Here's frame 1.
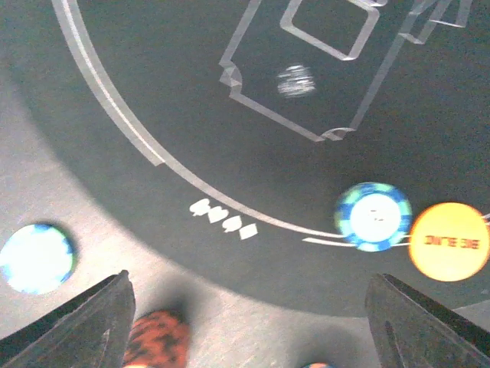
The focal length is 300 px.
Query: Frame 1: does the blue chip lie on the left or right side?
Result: right
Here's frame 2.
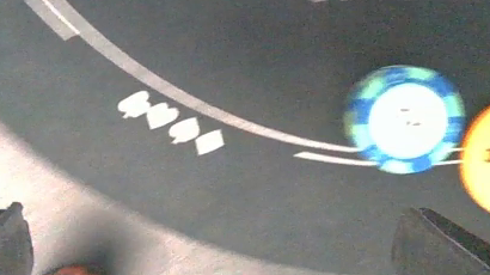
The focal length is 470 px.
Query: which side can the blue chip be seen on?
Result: right
